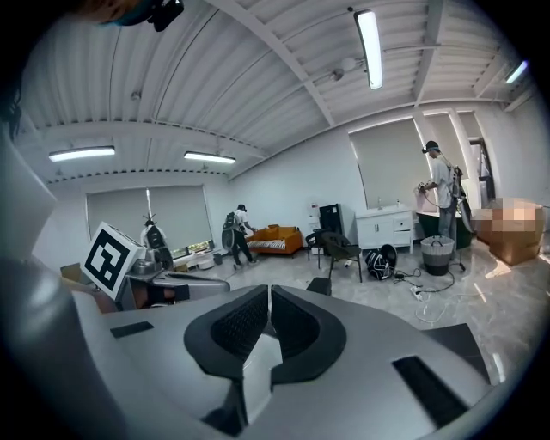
Input: Guess how far the surface at (184, 223) is from the lens. Report lengths in cm. Reply in plain English.
Output: The distance from the camera to the surface at (184, 223) comes out to 331 cm.
Input: Please give distance of the surface at (390, 203) from the surface at (168, 216). Report lengths in cm. Reply in plain English.
Output: The direct distance between the surface at (390, 203) and the surface at (168, 216) works out to 528 cm.
Input: Checking: how far is the surface at (173, 119) from my camera right now in cm? Reply in plain English.
Output: The z-distance from the camera to the surface at (173, 119) is 137 cm.
Input: Using depth, how far is the surface at (351, 283) from the surface at (173, 119) in cm? Reply in plain English.
Output: The estimated distance from the surface at (173, 119) to the surface at (351, 283) is 348 cm.
Input: Which is more close to camera, the surface at (390, 203) or the surface at (168, 216)? Reply in plain English.
Output: In the depth comparison of the surface at (390, 203) and the surface at (168, 216), the closer one is the surface at (390, 203).
Input: How far back from the lens is the surface at (223, 131) in cm? Reply in plain English.
Output: Judging by eye, the surface at (223, 131) is 211 cm from the camera.
